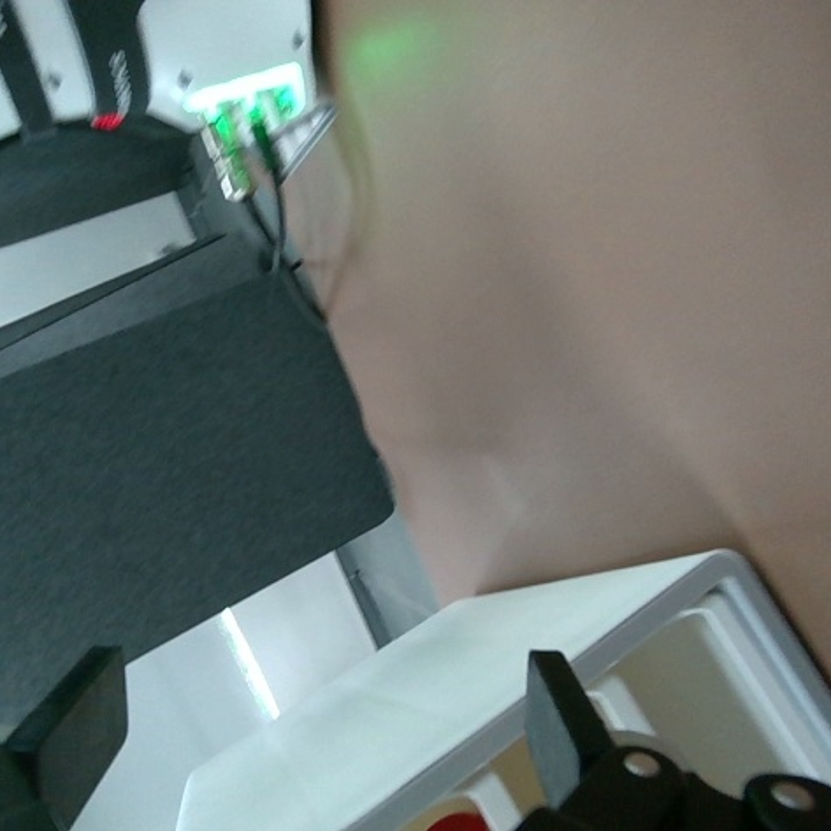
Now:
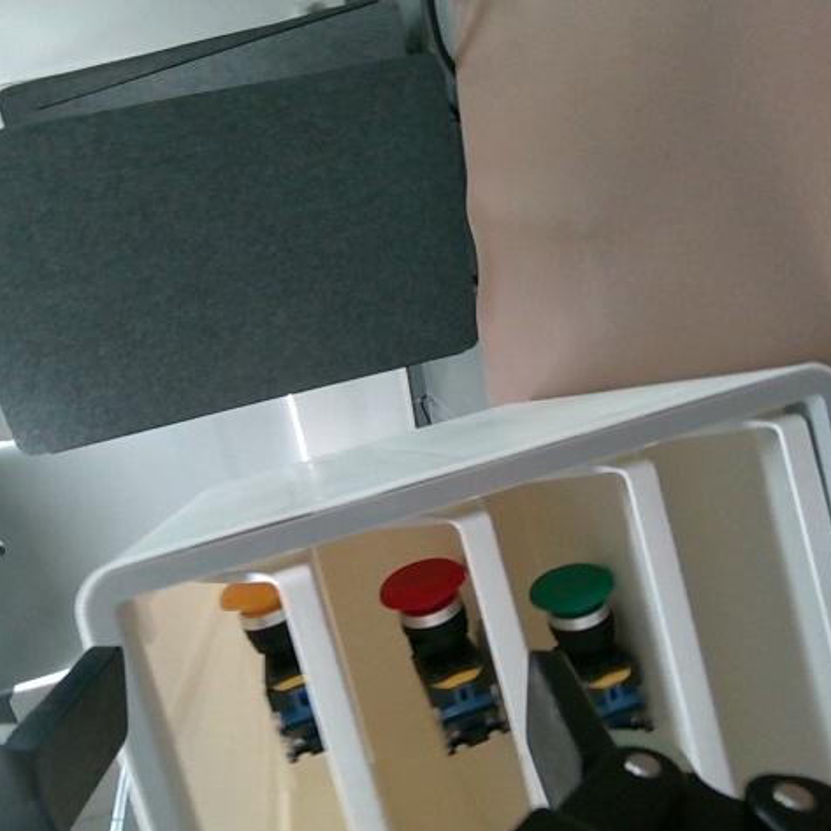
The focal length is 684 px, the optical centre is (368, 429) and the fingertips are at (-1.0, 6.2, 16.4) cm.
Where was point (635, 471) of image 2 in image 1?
[607, 689]
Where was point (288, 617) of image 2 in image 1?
out of view
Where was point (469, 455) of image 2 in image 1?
[462, 718]
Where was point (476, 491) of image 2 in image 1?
[481, 758]
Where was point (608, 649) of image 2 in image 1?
out of view
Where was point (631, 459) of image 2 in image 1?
[600, 679]
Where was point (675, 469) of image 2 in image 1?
[638, 671]
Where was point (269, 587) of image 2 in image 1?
out of view
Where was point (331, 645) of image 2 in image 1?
out of view
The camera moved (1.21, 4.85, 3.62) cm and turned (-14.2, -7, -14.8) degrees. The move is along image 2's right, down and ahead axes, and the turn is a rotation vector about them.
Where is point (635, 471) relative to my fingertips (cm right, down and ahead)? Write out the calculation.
Match in image 1: (607, 689)
Lens distortion: small
With the camera's turn undone = (607, 689) rotated by (14.2, 7, 14.8) degrees = (631, 577)
Shift in y = 577 - 471 = 106 px
Pixels from centre = 577 - 429 = 148 px
Depth = (focal length × move down - pixels from centre × move ahead) / shift = (684 × 4.85 - 148 × 3.62) / 106 = (3317.4 - 535.76) / 106 = 2781.64 / 106 = 26.2 cm
Right of the camera = (x - centre x) × depth / focal length = (635 - 368) × 26.2 / 684 = 10.2 cm
Down from the camera = (y - centre y) × depth / focal length = (471 - 429) × 26.2 / 684 = 1.6 cm
From the fingertips = (right, down, depth) - fingertips = (10.2, 1.6, 26.2) - (-1.0, 6.2, 16.4) = (11.2, -4.6, 9.8) cm
If I closed now, would that point be between the fingertips? no
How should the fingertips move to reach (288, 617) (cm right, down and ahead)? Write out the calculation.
Match in image 1: out of view, so can't triangulate
Depth ≈ 23.0 cm
Right of the camera = (x - centre x) × depth / focal length = (288 - 368) × 23.0 / 684 = -2.7 cm
Down from the camera = (y - centre y) × depth / focal length = (617 - 429) × 23.0 / 684 = 6.3 cm
From the fingertips = (right, down, depth) - fingertips = (-2.7, 6.3, 23.0) - (-1.0, 6.2, 16.4) = (-1.7, 0.1, 6.6) cm
If I closed now, would that point be between the fingertips? no
